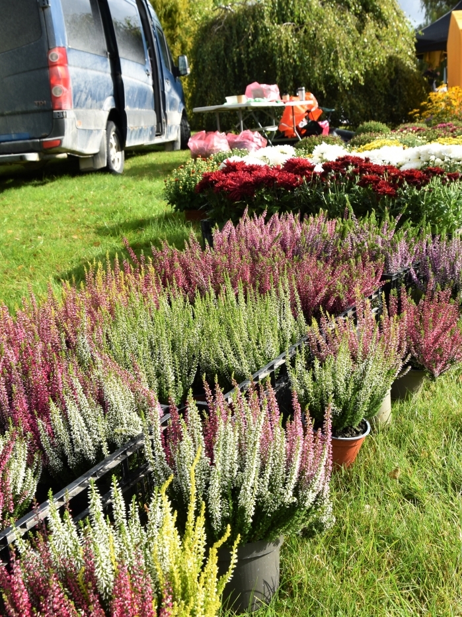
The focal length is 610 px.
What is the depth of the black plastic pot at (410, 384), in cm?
308.4
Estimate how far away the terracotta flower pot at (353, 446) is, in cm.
243.9
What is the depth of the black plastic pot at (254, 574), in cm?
186.4
